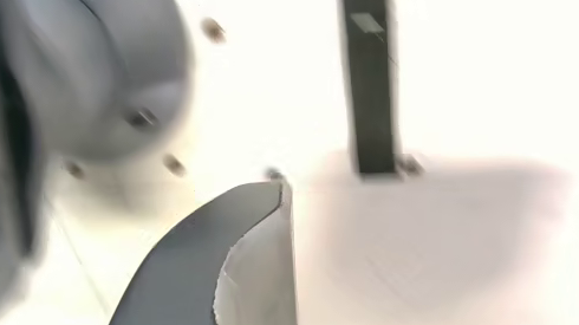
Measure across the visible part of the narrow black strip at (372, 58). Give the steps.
Physical span ≈ 1.7 cm
Opposite edges: (347, 60), (389, 57)
Span in pixels = √((389 − 347)² + (60 − 57)²) = 42 px
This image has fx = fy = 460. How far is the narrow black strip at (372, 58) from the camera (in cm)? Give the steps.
Distance from the camera = focal length × physical span ÷ span in pixels = 460 × 1.7 ÷ 42 = 18.6 cm
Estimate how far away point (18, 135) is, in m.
0.14
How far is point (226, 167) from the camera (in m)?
0.23
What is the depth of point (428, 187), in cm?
21.4
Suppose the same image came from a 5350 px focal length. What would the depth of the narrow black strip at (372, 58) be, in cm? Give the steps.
Distance from the camera = focal length × physical span ÷ span in pixels = 5350 × 1.7 ÷ 42 = 216.5 cm
